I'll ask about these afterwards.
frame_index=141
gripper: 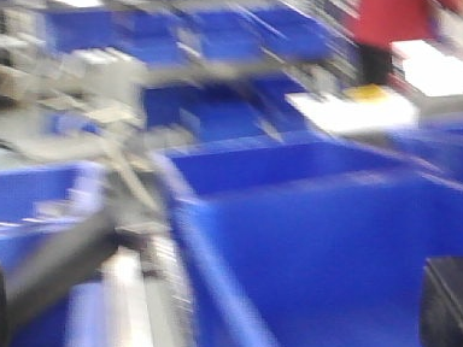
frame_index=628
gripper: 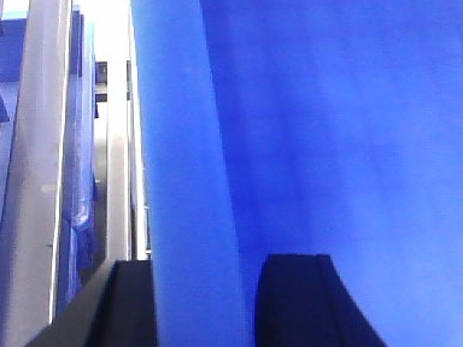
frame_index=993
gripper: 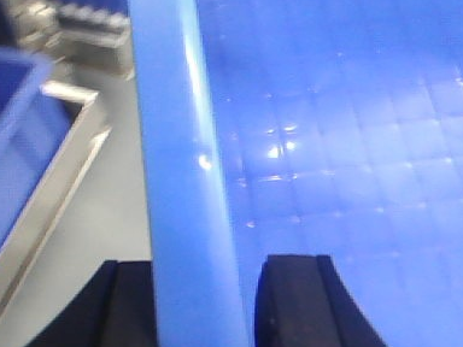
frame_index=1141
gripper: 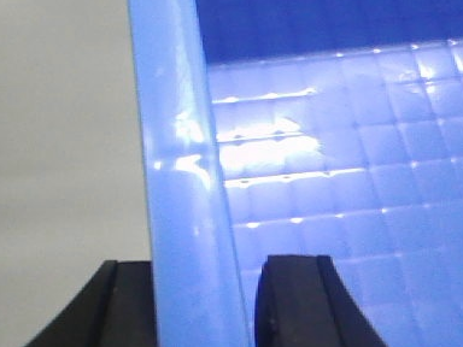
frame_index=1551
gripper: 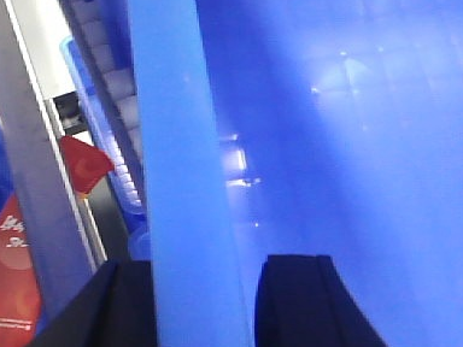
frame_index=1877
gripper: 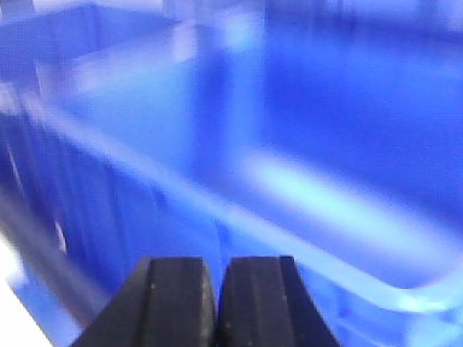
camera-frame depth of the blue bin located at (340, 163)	67.2 centimeters
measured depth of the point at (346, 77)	63.6 centimeters
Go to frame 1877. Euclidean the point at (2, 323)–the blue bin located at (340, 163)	38.0 centimeters
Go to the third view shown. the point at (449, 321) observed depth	27.9 centimeters
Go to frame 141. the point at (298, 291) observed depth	78.2 centimeters
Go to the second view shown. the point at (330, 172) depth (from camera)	28.2 centimeters
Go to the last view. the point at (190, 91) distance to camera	66.8 centimeters
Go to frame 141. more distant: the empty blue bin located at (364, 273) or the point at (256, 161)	the point at (256, 161)
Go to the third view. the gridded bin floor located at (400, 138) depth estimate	29.4 centimeters
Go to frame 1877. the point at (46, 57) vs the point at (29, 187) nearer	the point at (29, 187)
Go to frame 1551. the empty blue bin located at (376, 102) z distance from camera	31.6 centimeters
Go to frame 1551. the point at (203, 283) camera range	10.3 centimeters
